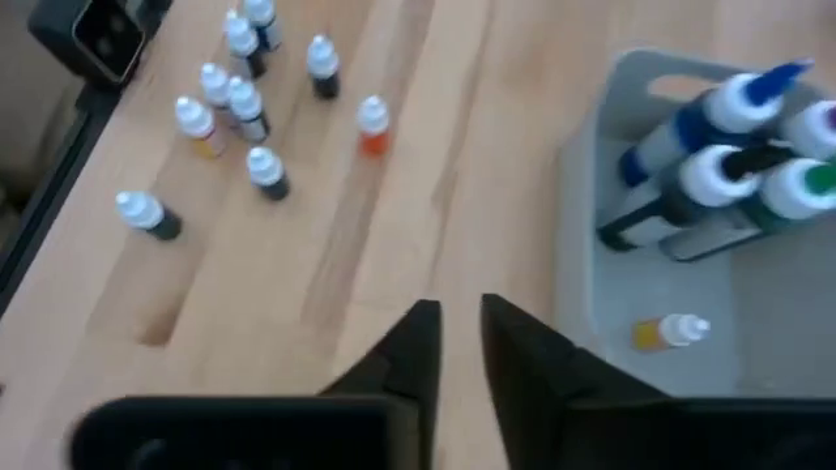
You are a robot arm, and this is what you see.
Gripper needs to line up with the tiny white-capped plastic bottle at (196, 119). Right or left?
left
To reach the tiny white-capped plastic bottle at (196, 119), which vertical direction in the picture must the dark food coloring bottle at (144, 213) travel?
up
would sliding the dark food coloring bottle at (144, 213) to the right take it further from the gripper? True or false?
false
